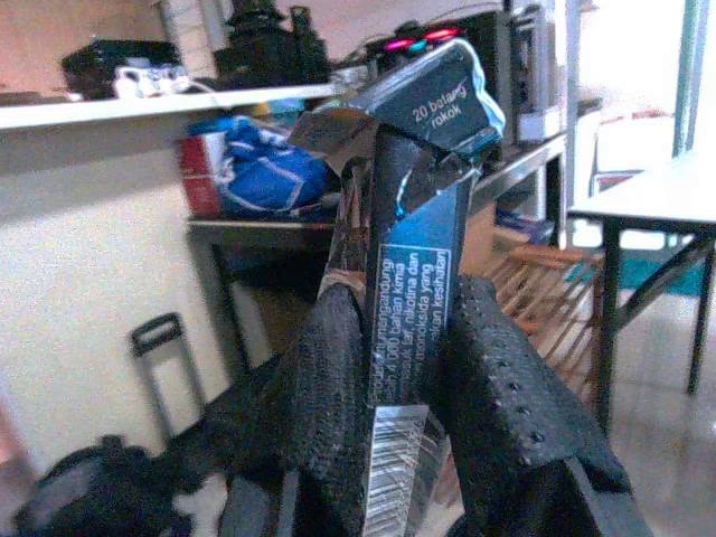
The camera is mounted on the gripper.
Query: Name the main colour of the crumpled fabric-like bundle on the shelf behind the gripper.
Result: Mostly blue
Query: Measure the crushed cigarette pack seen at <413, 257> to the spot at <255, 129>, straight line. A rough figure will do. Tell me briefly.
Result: Estimated: 117 centimetres.
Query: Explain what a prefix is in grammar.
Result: A prefix is a group of letters added to the start of a word to change its meaning.
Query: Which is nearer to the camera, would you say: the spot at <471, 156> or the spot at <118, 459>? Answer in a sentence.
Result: I'd say the spot at <471, 156>.
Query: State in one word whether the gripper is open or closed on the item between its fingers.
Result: Closed
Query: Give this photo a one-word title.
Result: Packaging
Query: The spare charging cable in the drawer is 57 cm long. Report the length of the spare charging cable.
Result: The spare charging cable is 57 cm long.
